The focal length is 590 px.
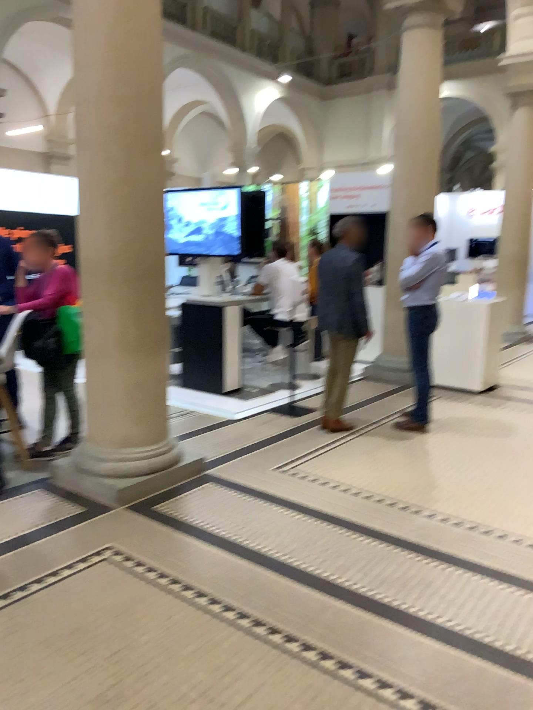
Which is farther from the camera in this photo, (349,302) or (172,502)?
(349,302)

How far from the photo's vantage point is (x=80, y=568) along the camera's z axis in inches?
110

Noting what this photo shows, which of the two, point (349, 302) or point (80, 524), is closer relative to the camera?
point (80, 524)

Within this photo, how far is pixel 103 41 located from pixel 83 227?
3.36 feet

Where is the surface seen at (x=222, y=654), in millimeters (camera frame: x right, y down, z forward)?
(-172, 1140, 2236)

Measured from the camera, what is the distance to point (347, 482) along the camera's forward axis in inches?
154

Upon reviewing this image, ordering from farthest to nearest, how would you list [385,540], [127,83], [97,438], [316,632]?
1. [97,438]
2. [127,83]
3. [385,540]
4. [316,632]

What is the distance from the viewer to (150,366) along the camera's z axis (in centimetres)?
373

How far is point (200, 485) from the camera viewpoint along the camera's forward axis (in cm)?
382

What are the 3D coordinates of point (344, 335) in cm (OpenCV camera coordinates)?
(62, -14, 477)

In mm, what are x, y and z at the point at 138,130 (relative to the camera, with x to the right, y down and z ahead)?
(-745, -1288, 3424)

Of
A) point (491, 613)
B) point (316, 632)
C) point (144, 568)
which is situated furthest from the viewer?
point (144, 568)

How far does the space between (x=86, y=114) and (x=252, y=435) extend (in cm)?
267

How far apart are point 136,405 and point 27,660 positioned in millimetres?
1710

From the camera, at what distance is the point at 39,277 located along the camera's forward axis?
160 inches

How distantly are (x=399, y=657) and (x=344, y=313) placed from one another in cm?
289

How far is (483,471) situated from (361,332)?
141 cm

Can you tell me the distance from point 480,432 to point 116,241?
3315 mm

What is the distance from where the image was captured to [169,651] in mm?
2248

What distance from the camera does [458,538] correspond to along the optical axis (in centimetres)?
318

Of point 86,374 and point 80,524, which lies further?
point 86,374

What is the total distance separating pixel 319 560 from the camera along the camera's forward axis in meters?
2.92

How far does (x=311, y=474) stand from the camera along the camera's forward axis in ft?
13.3
